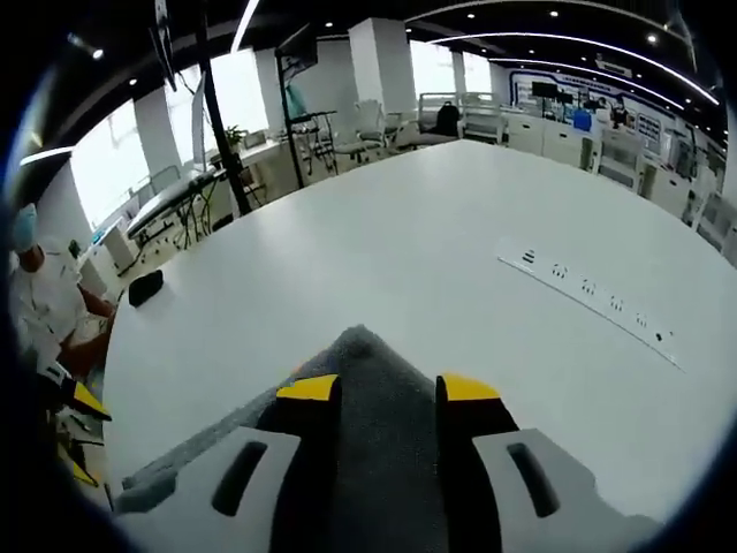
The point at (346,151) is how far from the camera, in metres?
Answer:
2.558 metres
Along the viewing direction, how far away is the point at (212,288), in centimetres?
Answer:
27.9 centimetres
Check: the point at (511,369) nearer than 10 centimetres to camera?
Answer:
nope
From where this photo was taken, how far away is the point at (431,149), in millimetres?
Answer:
691 millimetres
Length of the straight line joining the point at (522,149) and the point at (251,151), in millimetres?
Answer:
2618 millimetres
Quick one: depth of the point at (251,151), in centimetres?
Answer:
178.7 centimetres
